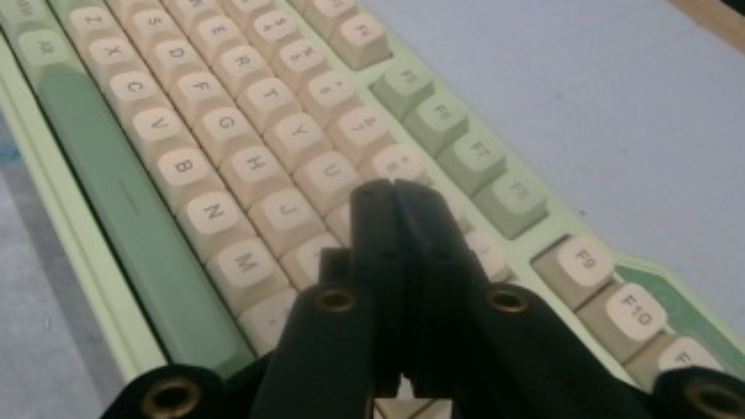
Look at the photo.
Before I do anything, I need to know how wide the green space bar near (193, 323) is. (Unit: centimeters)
About 1.7 centimeters.
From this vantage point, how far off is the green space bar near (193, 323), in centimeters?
About 12.6 centimeters.
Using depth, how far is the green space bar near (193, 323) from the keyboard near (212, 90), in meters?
About 0.082 meters.
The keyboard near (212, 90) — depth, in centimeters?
About 16.8 centimeters.
